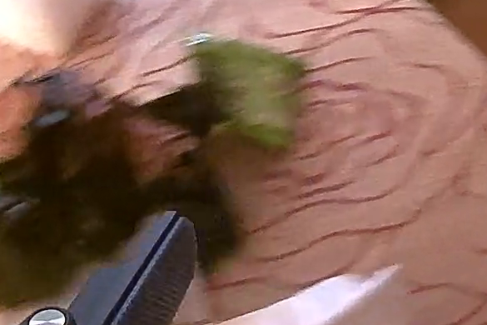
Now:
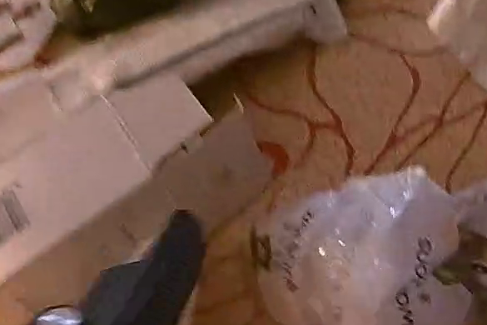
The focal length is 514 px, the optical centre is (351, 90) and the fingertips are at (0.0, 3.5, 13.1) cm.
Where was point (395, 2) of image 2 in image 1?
[261, 271]
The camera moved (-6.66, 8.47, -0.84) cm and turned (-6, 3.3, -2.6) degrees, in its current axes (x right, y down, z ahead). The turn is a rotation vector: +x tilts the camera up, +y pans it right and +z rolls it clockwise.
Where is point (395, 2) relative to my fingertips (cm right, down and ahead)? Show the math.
Match in image 1: (261, 271)
Lens distortion: significant, but it mostly cancels in the depth
Without the rotation = (261, 271) rotated by (6, -3.3, 2.6) degrees = (227, 209)
Disparity in y = 209 − 2 = 207 px
Pixels from centre = 209 − 90 = 119 px
Depth = (focal length × move down − pixels from centre × move ahead) ÷ disparity = (514 × 8.47 − 119 × (-0.84)) ÷ 207 = (4353.58 − (-99.96)) ÷ 207 = 4453.54 ÷ 207 = 21.5 cm
Right of the camera = (x − centre x) × depth ÷ focal length = (395 − 351) × 21.5 ÷ 514 = 1.8 cm
Down from the camera = (y − centre y) × depth ÷ focal length = (2 − 90) × 21.5 ÷ 514 = -3.7 cm
From the fingertips = (right, down, depth) − fingertips = (1.8, -3.7, 21.5) − (0.0, 3.5, 13.1) = (1.8, -7.2, 8.4) cm
Between the fingers? no
